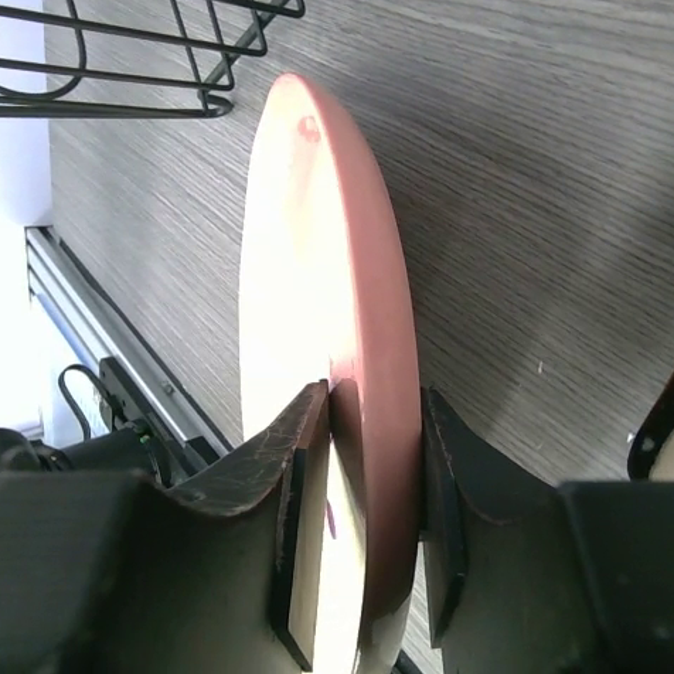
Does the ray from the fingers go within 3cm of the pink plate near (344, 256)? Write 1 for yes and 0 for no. 0
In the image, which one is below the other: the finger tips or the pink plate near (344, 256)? the finger tips
